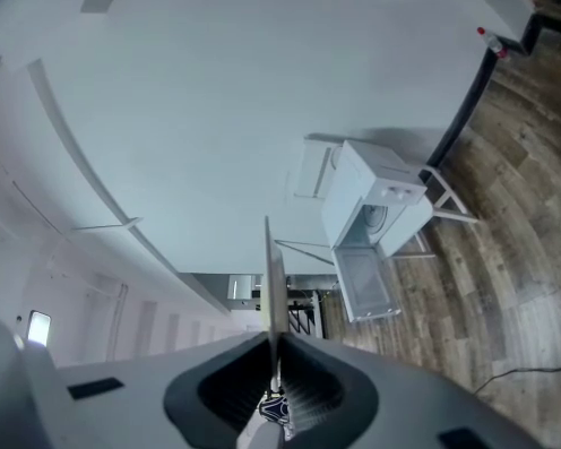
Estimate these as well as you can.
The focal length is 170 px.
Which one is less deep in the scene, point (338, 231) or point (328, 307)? point (338, 231)
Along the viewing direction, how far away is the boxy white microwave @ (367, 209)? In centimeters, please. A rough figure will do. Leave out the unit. 86
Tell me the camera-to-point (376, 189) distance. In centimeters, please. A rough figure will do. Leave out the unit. 52
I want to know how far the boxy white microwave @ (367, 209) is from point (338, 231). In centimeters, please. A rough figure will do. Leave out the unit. 26
